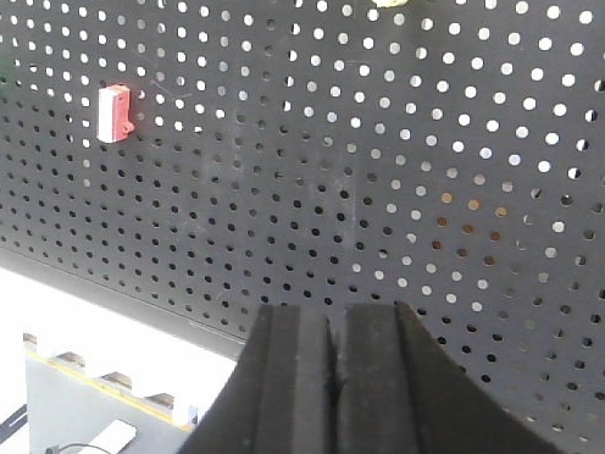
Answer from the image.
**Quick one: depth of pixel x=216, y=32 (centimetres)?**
37.6

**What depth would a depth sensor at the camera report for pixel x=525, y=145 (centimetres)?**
32.1

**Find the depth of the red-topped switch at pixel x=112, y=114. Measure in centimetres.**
41.3

